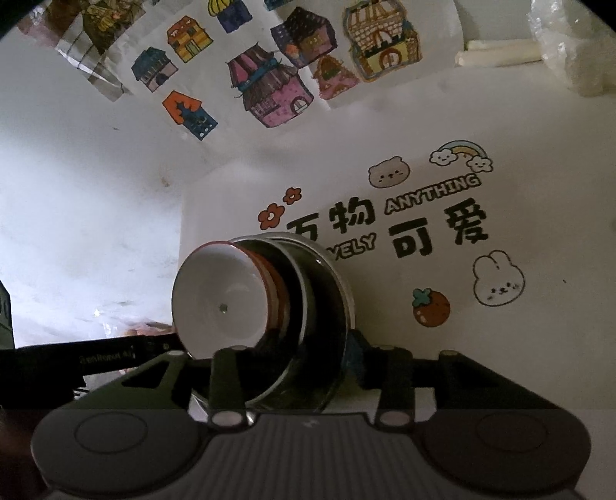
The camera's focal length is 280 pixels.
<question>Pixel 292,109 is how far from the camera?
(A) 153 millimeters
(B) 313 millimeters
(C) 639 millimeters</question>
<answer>(B) 313 millimeters</answer>
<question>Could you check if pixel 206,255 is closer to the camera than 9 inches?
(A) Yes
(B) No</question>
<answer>(A) Yes</answer>
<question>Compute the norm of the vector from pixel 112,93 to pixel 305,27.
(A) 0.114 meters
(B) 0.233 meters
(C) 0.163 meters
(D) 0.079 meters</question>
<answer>(B) 0.233 meters</answer>
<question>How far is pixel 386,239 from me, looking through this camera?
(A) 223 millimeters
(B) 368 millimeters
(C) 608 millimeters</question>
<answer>(A) 223 millimeters</answer>
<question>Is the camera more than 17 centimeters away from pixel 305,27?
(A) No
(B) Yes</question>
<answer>(B) Yes</answer>
